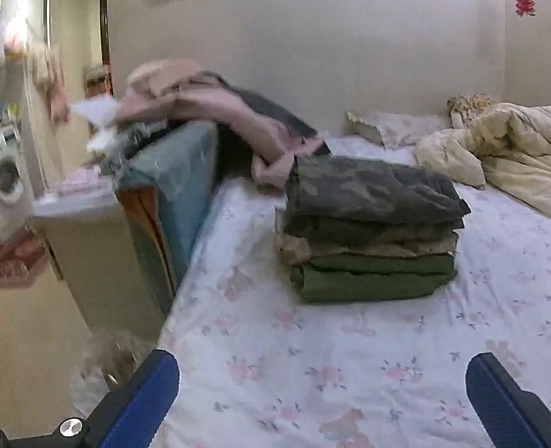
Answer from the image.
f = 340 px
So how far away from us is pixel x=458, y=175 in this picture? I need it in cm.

94.0

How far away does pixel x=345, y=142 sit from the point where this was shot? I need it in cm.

144.9

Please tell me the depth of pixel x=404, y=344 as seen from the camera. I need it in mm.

415

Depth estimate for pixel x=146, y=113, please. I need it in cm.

90.9

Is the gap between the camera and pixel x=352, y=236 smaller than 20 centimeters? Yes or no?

no

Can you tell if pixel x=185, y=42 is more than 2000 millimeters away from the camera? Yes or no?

no

